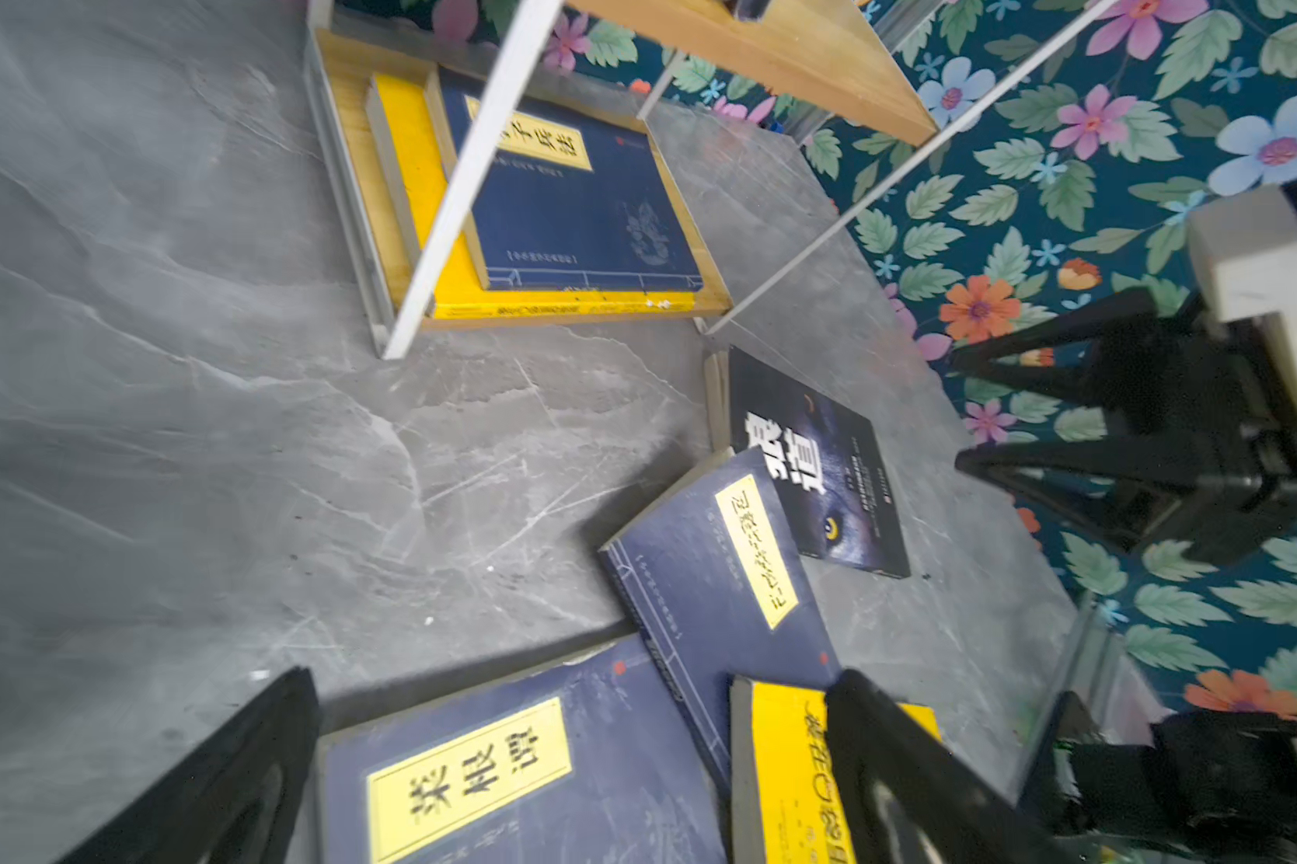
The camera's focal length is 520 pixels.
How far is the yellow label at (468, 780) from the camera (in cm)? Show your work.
True size ≈ 8.6 cm
Edges: (370, 823), (566, 738)
Size in pixels = sqrt((566 - 370)^2 + (823 - 738)^2) = 214 px
Distance = focal length * true size / size in pixels = 520 * 8.6 / 214 = 20.9 cm
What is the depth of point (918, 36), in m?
0.734
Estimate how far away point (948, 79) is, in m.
0.716
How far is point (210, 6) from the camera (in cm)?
33.9
